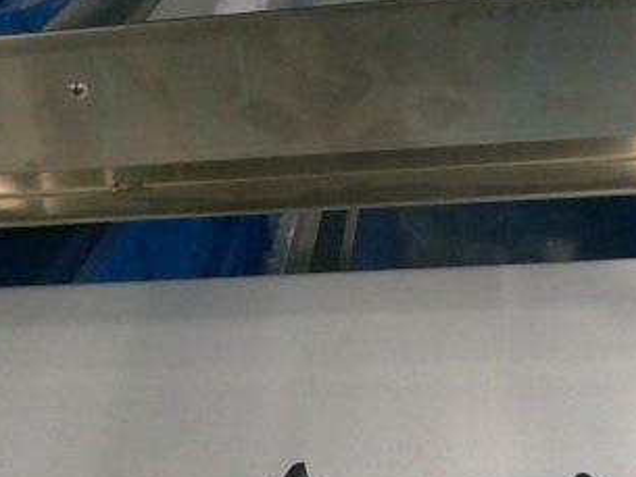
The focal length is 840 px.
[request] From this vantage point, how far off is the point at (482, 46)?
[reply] 35.0 cm.
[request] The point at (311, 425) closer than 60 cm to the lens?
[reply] Yes.
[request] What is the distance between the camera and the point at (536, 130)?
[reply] 37.1 cm.
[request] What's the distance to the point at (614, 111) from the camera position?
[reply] 36.3 cm.
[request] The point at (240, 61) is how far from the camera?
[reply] 36.8 cm.
